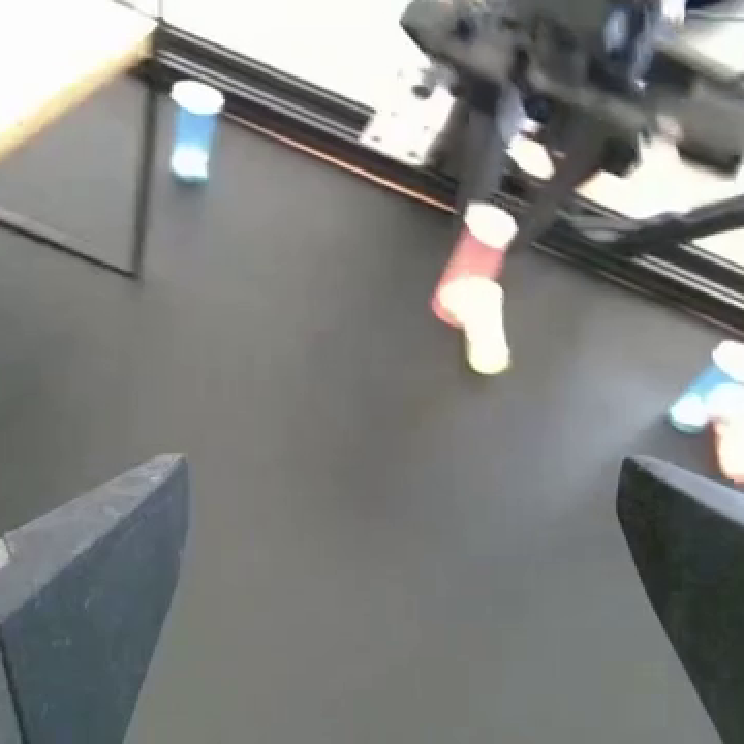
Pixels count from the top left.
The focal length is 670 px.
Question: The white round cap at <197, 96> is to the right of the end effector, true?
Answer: no

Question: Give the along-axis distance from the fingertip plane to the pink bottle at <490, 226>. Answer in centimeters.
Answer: 27.6

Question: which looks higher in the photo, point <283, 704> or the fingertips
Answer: the fingertips

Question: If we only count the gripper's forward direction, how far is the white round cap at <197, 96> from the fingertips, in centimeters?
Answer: 37.7

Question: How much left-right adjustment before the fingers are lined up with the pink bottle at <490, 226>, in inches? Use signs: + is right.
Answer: +2.7

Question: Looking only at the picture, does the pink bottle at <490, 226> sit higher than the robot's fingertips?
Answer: yes

